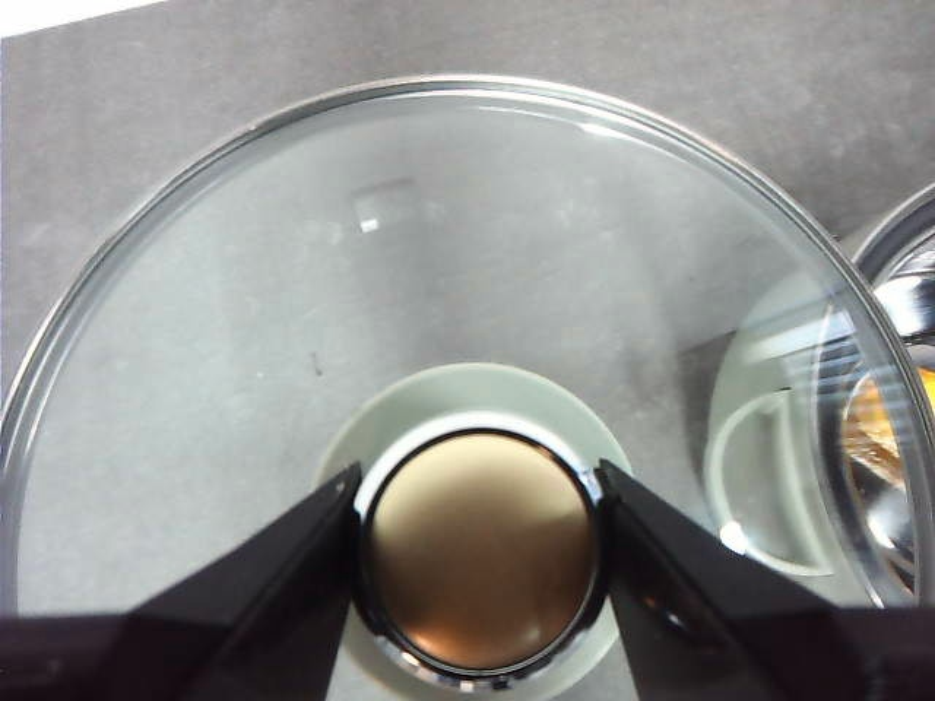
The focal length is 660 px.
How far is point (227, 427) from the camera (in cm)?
40.8
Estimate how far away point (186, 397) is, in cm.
41.3
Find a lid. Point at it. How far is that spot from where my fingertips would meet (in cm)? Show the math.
Where the fingertips would meet: at (477, 485), depth: about 13.3 cm
Lid: at (395, 230), depth: about 43.6 cm
Forward = object depth - fingertip depth = 43.6 - 13.3 = 30.3 cm
Right of the fingertips: about -5.5 cm
Down from the fingertips: about -10.7 cm
Total distance = sqrt(forward^2 + right^2 + down^2) = sqrt(30.3^2 + (-5.5)^2 + (-10.7)^2) = 32.6 cm
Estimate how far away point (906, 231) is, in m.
0.307
